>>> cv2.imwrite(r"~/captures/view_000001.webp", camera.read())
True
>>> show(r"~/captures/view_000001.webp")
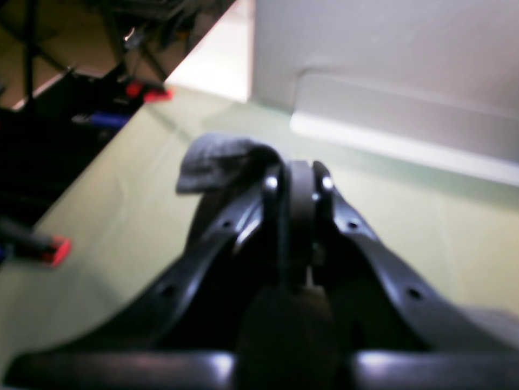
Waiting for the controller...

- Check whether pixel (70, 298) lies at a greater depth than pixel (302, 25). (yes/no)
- No
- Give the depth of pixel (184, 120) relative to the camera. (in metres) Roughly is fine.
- About 0.61 m
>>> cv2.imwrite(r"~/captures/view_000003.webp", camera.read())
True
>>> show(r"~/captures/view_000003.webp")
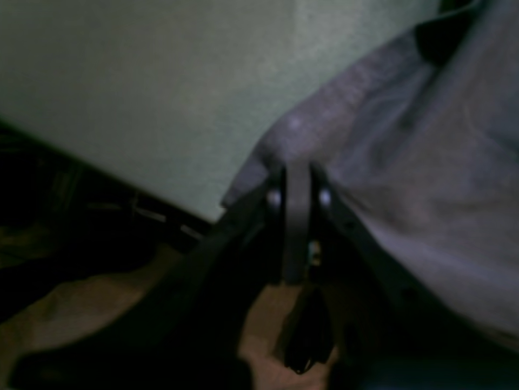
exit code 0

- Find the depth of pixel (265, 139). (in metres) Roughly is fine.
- About 0.13 m
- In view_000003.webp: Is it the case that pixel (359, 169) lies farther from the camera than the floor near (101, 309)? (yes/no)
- No
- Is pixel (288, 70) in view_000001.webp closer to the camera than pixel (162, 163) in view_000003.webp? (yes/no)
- No
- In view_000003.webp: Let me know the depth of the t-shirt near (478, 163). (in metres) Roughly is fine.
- About 0.12 m
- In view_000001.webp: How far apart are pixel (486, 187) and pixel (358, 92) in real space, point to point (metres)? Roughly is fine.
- About 0.29 m
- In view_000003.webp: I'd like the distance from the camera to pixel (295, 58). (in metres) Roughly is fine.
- About 0.12 m
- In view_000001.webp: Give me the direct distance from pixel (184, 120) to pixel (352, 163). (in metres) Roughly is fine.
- About 0.34 m
